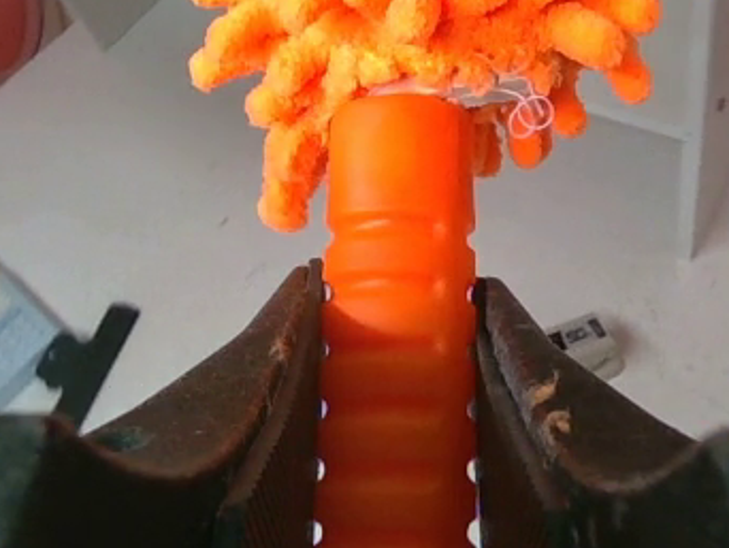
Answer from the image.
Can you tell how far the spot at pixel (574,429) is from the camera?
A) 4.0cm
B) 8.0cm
B

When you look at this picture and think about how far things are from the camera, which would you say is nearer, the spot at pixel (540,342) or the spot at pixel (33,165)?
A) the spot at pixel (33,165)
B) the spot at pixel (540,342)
B

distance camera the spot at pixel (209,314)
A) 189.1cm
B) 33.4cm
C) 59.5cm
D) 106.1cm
C

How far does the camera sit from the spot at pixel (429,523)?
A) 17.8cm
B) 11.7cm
B

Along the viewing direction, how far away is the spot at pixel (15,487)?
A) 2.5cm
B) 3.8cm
B

